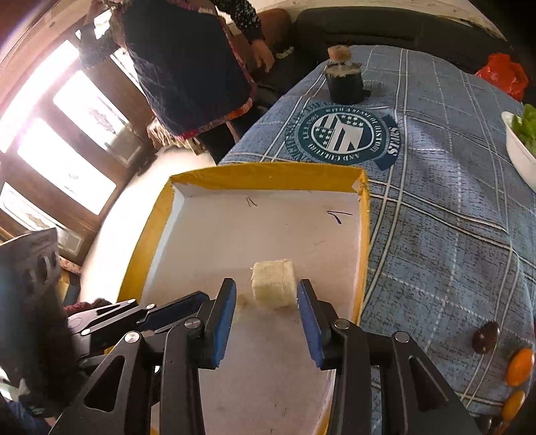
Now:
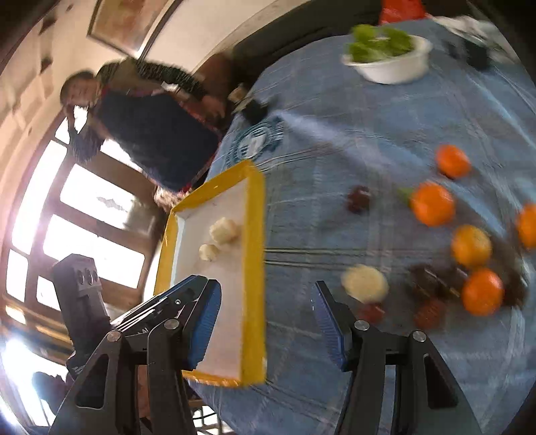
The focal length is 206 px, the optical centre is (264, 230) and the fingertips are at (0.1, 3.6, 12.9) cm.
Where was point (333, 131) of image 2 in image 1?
[478, 201]
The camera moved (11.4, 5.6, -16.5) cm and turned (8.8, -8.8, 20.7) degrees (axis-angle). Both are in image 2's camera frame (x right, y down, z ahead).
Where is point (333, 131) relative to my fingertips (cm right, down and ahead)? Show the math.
Same point in image 1: (478, 201)
Lens distortion: too large to triangulate
Depth by eye ≈ 25.2 cm
Right of the camera ≈ 9.6 cm
Down from the camera ≈ -13.9 cm
Offset = (right, down, depth) - fingertips = (9.6, -13.9, 25.2) - (0.1, 3.6, 12.9) = (9.5, -17.5, 12.3) cm
Between the fingers? no
